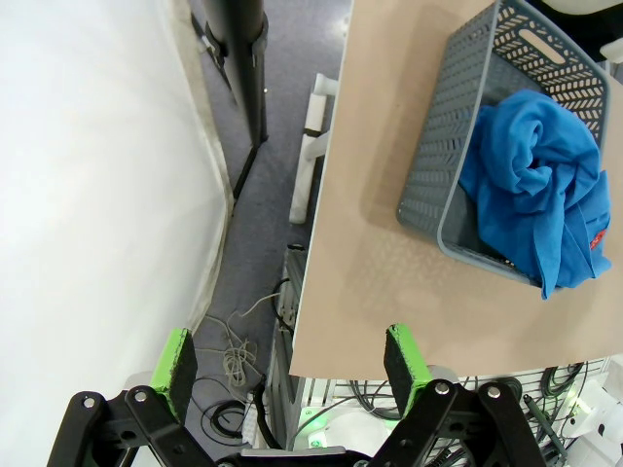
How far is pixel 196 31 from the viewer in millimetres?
1097

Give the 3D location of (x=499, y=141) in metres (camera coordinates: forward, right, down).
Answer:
(0.338, 0.206, -0.103)

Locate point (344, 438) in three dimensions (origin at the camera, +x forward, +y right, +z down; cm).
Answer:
(62.0, 6.6, 40.2)

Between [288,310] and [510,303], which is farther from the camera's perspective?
[288,310]

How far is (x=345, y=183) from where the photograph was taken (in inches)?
16.49

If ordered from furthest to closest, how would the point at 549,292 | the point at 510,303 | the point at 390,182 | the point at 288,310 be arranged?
the point at 288,310 > the point at 510,303 > the point at 390,182 > the point at 549,292

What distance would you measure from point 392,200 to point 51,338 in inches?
17.02

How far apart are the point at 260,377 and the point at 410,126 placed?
1272 millimetres

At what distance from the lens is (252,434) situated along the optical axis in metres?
1.392

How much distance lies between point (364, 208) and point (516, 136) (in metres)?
0.200

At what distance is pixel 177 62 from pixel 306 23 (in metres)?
0.504

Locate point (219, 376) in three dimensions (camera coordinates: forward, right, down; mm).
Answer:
(1379, -385, 591)

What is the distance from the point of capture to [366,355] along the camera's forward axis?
1.538ft

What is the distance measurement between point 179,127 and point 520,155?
767mm

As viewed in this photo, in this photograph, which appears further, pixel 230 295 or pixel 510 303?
pixel 230 295

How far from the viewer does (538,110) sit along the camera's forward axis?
0.317 meters

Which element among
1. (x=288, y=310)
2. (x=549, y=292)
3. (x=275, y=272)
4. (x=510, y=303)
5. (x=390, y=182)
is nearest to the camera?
(x=549, y=292)

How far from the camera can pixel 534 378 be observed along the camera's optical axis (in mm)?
746

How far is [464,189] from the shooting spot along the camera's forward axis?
1.438 ft

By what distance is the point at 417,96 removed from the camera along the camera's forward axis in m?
0.410

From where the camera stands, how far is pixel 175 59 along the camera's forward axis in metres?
1.032

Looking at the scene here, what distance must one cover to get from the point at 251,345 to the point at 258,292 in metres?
0.239

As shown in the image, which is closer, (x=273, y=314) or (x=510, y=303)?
(x=510, y=303)
